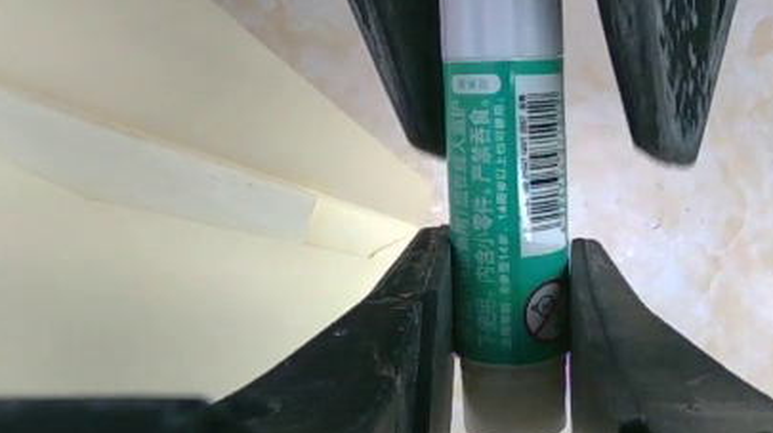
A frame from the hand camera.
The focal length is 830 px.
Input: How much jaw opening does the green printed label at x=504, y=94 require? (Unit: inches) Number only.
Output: 0.7
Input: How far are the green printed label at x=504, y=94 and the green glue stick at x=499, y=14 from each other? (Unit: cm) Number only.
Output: 1.2
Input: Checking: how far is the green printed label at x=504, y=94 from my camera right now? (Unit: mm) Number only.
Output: 125
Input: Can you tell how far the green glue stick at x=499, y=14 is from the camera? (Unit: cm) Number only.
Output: 12.4
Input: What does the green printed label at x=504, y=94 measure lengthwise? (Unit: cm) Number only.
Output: 4.7
